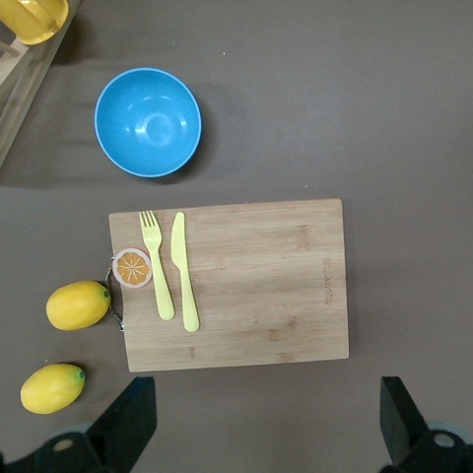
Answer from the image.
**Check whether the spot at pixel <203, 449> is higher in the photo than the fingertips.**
no

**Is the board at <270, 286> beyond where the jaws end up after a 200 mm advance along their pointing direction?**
yes

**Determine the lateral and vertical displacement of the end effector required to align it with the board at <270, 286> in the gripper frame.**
left 23 mm, down 38 mm

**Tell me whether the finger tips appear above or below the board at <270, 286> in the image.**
below

